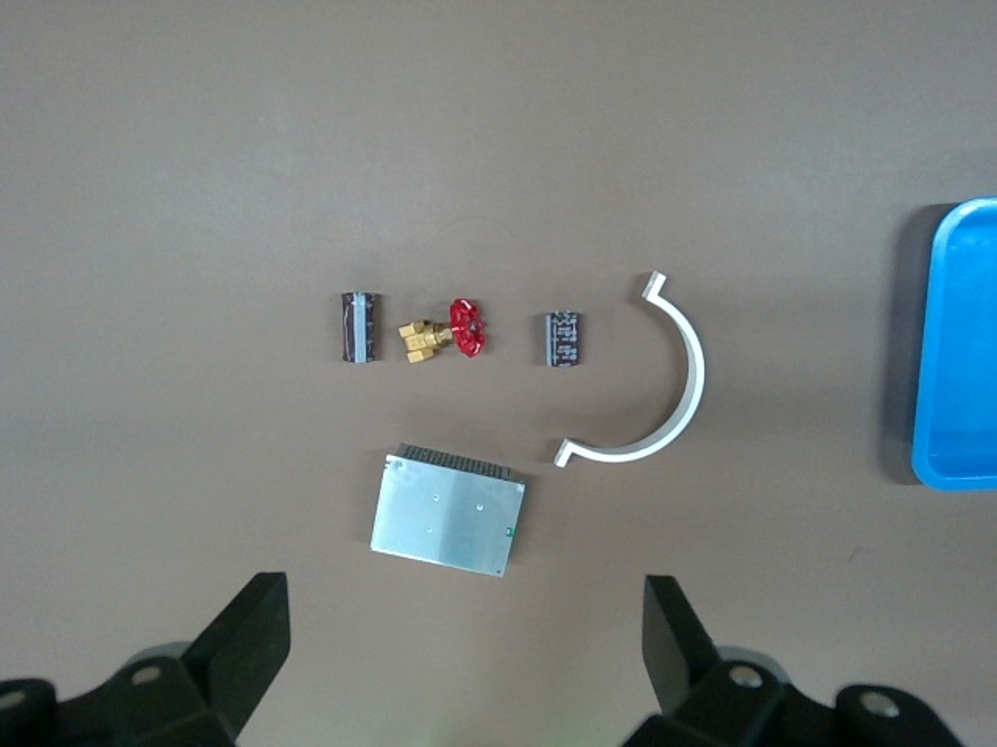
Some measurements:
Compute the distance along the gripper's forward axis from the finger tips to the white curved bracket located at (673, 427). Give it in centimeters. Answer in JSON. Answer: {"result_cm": 39.2}
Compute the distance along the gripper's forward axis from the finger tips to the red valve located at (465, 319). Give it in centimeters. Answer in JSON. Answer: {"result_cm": 38.1}
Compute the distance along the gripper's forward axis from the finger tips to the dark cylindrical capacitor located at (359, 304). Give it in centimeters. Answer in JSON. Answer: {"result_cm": 37.7}
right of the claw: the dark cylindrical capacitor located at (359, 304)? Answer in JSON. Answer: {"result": false}
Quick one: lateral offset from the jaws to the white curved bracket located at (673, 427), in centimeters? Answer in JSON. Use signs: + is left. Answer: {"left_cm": -16.6}
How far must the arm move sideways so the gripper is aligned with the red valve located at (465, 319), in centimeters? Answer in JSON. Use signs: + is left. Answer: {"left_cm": 2.4}
